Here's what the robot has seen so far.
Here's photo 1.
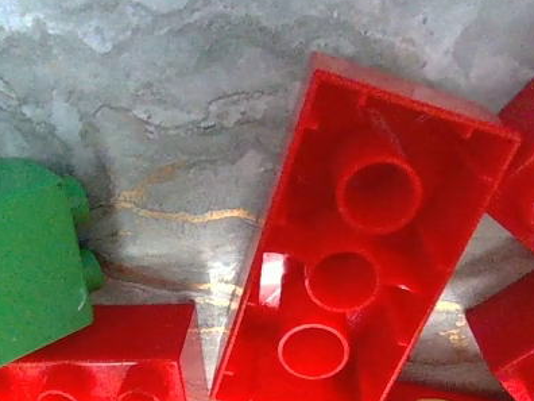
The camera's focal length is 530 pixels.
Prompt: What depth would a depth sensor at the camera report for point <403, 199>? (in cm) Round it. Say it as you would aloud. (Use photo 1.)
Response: Eight centimetres

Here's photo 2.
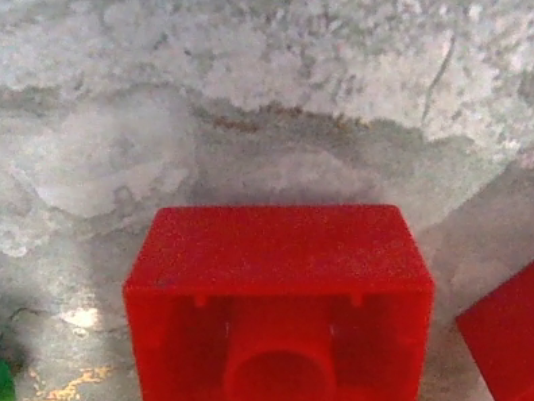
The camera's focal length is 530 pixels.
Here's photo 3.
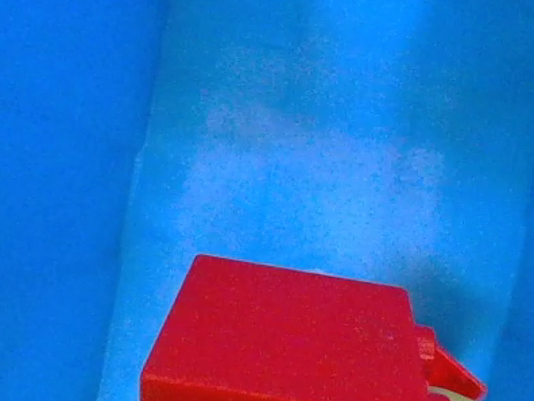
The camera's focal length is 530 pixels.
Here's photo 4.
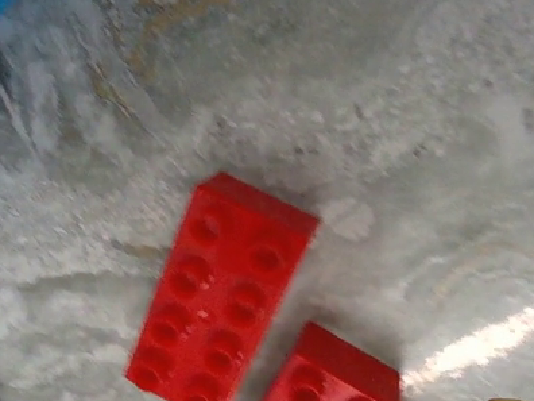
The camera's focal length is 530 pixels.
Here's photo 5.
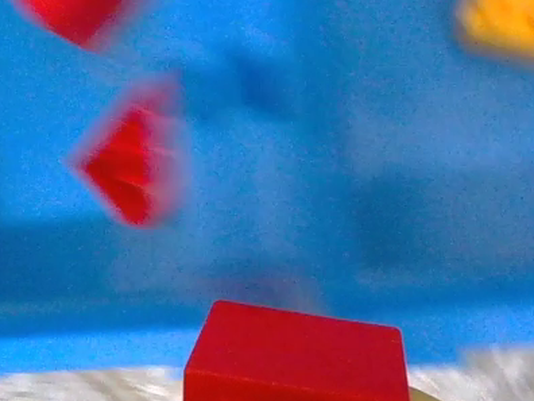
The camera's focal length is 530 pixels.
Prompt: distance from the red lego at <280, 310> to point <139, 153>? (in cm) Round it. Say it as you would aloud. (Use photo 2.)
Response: Three centimetres

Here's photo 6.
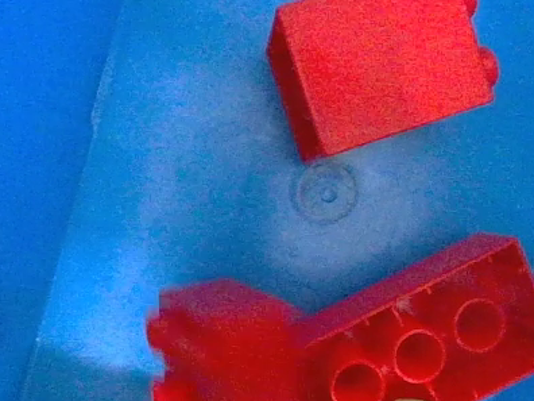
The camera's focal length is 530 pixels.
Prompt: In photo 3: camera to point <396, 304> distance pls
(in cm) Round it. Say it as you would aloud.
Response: Nine centimetres

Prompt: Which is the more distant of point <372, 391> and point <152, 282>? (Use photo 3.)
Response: Point <152, 282>

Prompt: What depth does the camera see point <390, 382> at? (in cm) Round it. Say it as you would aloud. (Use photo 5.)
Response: Seven centimetres

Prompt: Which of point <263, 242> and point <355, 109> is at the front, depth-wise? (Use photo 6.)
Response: Point <355, 109>

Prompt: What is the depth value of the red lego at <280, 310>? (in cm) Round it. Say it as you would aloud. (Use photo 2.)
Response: Five centimetres

